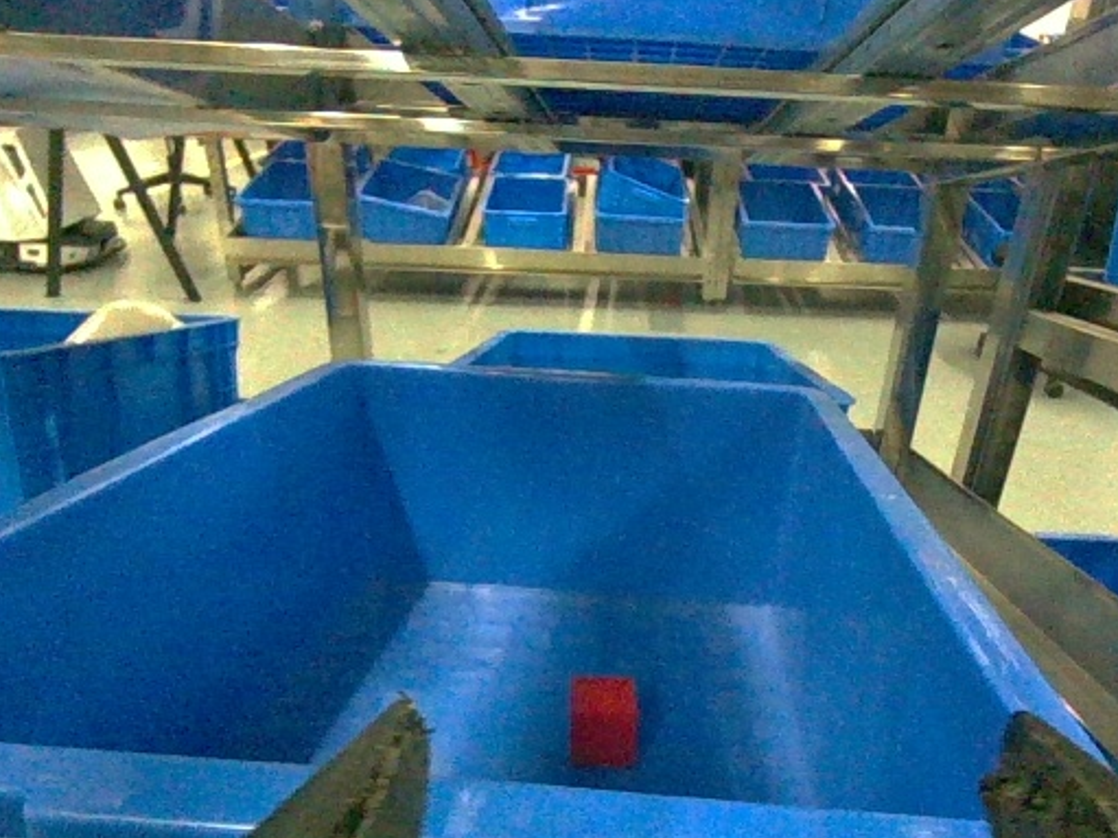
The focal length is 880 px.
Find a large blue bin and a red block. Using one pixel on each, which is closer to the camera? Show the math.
Large blue bin: at (14, 408), depth: about 67.2 cm
Red block: at (602, 701), depth: about 47.1 cm
Comparison: 47.1 < 67.2
Answer: red block
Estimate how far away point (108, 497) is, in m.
0.36
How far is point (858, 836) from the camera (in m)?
0.18
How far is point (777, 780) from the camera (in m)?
0.47
